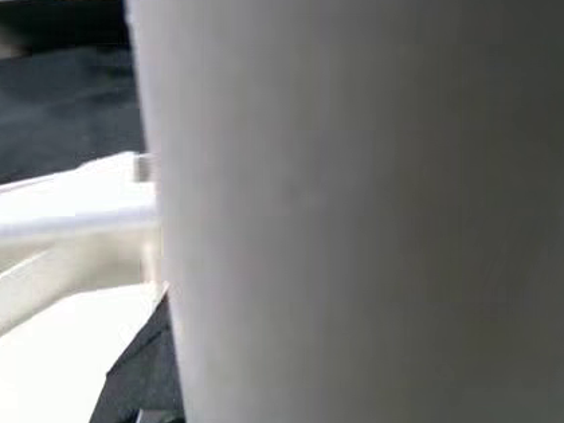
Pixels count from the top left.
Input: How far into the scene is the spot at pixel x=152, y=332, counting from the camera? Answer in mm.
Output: About 76 mm
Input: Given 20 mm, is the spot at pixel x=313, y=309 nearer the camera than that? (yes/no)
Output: No
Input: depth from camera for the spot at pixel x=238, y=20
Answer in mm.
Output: About 42 mm
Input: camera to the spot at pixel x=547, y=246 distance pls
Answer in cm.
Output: About 4.4 cm
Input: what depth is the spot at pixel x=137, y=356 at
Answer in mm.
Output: About 72 mm
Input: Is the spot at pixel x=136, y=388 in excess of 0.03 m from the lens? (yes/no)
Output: Yes
